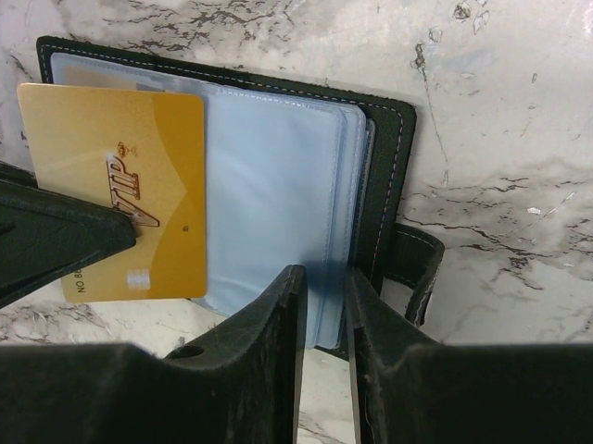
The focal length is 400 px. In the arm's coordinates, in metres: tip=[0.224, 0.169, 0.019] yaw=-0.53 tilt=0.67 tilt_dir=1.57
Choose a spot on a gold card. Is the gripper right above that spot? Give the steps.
Gold card: pixel (116, 139)
Where the gripper would land: (324, 275)
Offset right in the image: about -0.070 m
Offset up in the image: about 0.050 m
Image right, in the arm's axes = (cos(yaw), sin(yaw)) = (cos(-0.53), sin(-0.53)) = (0.863, -0.506)
Image up, in the arm's axes = (-sin(yaw), cos(yaw)) = (0.506, 0.863)
Move = offset right * image right + offset up * image up = -0.070 * (0.863, -0.506) + 0.050 * (0.506, 0.863) = (-0.035, 0.079) m
Target = tip + move = (0.224, 0.169) + (-0.035, 0.079) = (0.189, 0.248) m
Distance to move = sqrt((-0.035)^2 + 0.079^2) = 0.086 m
Lined up (within 0.02 m)? 0.086 >= 0.02, so no
